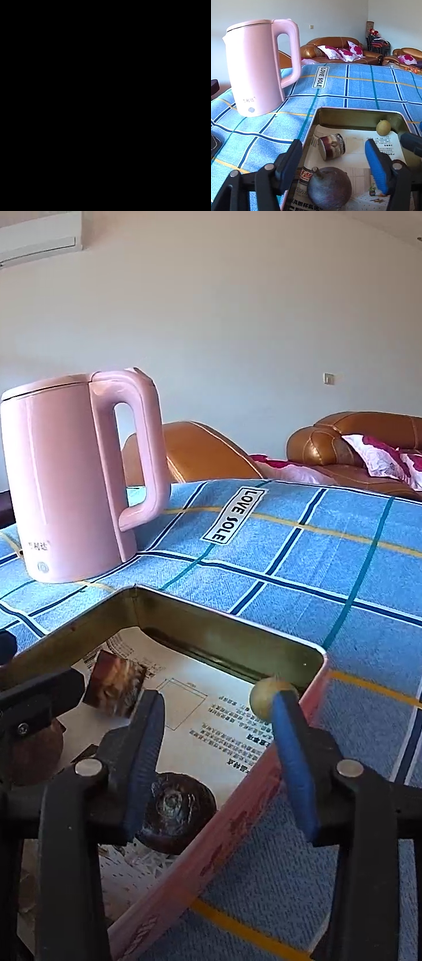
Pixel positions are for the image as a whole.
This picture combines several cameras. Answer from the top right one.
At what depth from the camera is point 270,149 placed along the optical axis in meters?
0.193

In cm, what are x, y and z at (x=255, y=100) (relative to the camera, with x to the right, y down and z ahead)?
(-13.9, -1.1, 26.7)

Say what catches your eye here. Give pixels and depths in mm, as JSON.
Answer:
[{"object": "dark purple round fruit", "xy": [329, 187], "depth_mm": 99}, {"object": "small yellow-green fruit", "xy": [383, 127], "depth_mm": 194}, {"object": "small patterned cup", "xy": [331, 147], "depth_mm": 160}, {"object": "pink tin box", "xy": [358, 111], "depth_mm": 203}, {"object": "pink kettle", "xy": [257, 66], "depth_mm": 244}]

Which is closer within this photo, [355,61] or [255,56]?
[255,56]

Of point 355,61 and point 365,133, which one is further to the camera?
point 355,61

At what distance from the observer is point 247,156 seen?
0.174 meters

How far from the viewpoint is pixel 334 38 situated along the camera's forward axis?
2.654 m

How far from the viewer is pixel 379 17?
3.169m

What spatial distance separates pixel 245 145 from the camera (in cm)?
19.5

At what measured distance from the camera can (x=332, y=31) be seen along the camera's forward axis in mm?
2768

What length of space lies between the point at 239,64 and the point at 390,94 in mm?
381

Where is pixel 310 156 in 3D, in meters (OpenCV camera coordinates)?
(-0.010, 0.074, 0.174)

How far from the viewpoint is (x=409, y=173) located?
5.7cm

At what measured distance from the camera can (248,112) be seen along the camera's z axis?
0.896ft

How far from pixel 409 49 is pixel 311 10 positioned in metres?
2.868

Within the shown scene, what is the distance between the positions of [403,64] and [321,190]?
334.3cm

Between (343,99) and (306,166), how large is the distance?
0.642 feet

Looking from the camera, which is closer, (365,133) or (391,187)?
(391,187)
